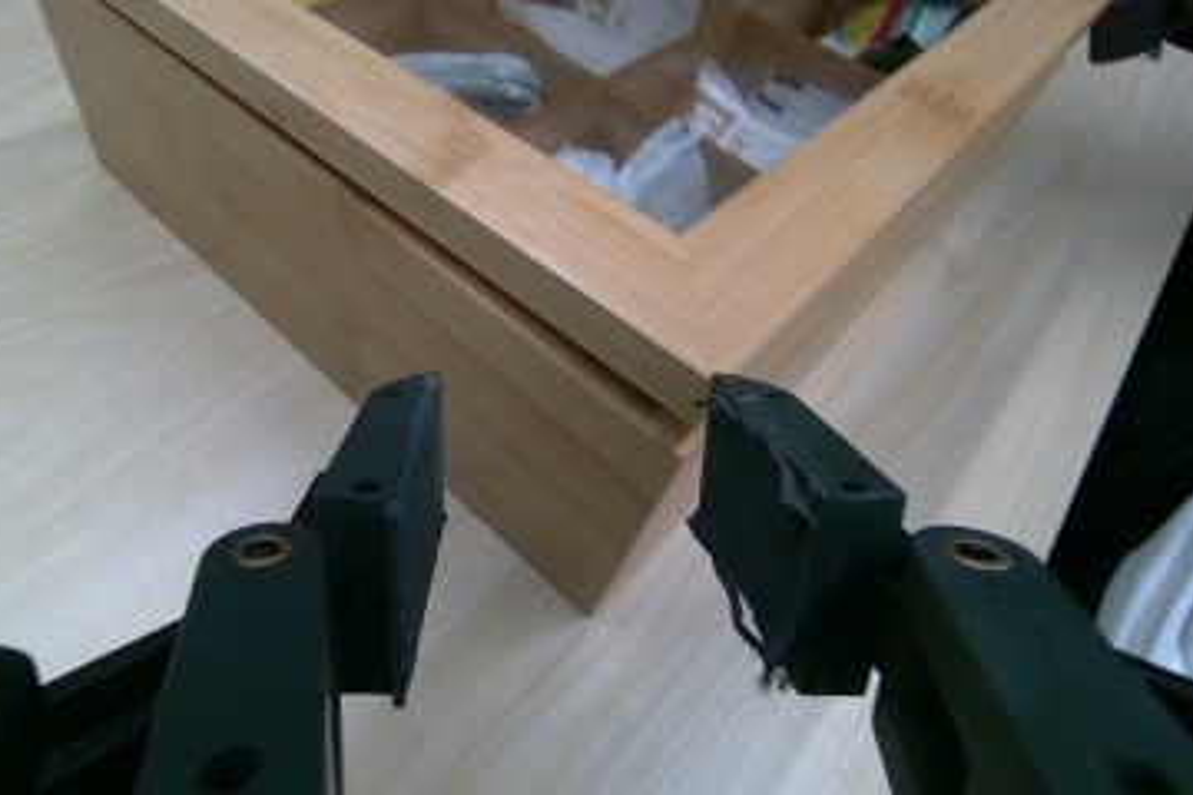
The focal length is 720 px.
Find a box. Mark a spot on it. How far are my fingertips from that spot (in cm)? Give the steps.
Where the fingertips would meet: pixel (578, 445), depth ≈ 11.4 cm
Box: pixel (386, 216), depth ≈ 14.5 cm
Ahead = object depth - fingertip depth = 14.5 - 11.4 = 3.1 cm
Right of the fingertips ≈ -3.6 cm
Down from the fingertips ≈ -4.4 cm
Distance = sqrt(ahead^2 + right^2 + down^2) = sqrt(3.1^2 + (-3.6)^2 + (-4.4)^2) = 6.5 cm
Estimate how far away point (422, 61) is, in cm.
17.4
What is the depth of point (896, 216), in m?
0.142
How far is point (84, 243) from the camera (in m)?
0.232
